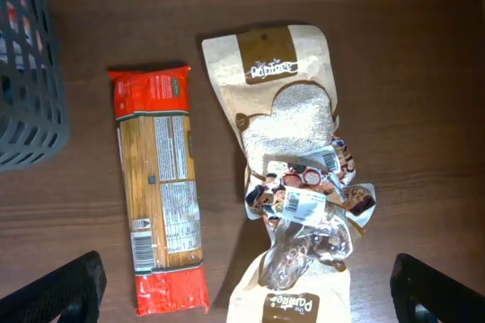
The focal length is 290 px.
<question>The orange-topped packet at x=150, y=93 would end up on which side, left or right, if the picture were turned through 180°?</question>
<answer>right</answer>
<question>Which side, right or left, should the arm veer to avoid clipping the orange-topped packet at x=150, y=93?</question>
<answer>right</answer>
